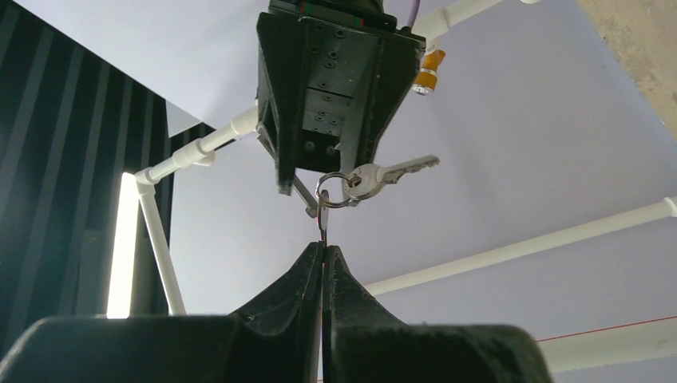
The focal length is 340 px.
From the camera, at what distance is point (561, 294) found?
58.9 cm

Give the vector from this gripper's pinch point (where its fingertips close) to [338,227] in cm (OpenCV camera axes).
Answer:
(-0.6, 5.3, 66.9)

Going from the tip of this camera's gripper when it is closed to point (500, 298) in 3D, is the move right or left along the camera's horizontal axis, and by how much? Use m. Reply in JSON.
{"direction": "right", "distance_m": 0.297}

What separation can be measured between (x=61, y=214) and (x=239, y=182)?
1090mm

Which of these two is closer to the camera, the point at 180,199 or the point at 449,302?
the point at 449,302

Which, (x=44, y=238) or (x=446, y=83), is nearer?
(x=446, y=83)

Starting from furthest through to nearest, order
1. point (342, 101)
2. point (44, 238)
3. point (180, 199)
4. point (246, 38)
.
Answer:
point (44, 238)
point (180, 199)
point (246, 38)
point (342, 101)

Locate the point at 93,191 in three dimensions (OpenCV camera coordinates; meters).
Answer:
(-1.213, -0.012, 1.641)

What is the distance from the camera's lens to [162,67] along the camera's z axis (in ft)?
2.58

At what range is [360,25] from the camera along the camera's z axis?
0.527 ft

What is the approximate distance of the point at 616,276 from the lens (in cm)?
56.2

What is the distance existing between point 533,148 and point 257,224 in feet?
2.18

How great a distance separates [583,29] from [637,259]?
459 mm

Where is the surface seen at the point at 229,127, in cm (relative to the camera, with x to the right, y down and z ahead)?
(-19.3, -11.4, 57.9)

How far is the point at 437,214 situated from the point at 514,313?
0.23m

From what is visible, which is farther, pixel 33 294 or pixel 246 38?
pixel 33 294

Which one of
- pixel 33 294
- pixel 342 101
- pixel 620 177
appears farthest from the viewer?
pixel 33 294

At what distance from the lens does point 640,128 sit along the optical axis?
600 millimetres

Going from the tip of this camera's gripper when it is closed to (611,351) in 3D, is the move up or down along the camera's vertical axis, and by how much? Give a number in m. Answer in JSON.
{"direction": "down", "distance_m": 0.092}

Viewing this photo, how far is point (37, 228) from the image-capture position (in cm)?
139.8

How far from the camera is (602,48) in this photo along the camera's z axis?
2.155 feet

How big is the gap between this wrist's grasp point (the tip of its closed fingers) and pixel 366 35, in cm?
10.1

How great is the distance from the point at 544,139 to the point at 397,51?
0.62 m

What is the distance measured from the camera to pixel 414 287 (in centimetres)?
70.3

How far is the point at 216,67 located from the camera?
32.14 inches

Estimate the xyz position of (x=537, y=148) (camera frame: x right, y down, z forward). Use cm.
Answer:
(37.9, -9.1, 66.6)

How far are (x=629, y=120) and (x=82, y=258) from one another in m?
1.88
